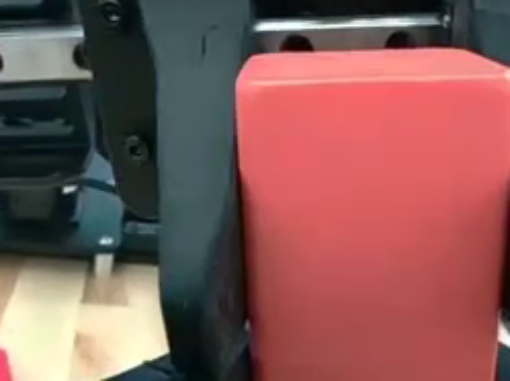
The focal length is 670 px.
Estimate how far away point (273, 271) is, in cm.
7.8
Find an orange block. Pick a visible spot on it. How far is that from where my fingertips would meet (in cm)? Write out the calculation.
Where the fingertips would meet: pixel (353, 364), depth ~ 11.0 cm
Orange block: pixel (377, 130), depth ~ 7.4 cm
Forward = object depth - fingertip depth = 7.4 - 11.0 = -3.6 cm
Right of the fingertips ~ -0.1 cm
Down from the fingertips ~ -3.2 cm
Distance = sqrt(forward**2 + right**2 + down**2) = sqrt((-3.6)**2 + (-0.1)**2 + (-3.2)**2) = 4.8 cm
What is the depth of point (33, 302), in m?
0.434
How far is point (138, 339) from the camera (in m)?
0.422
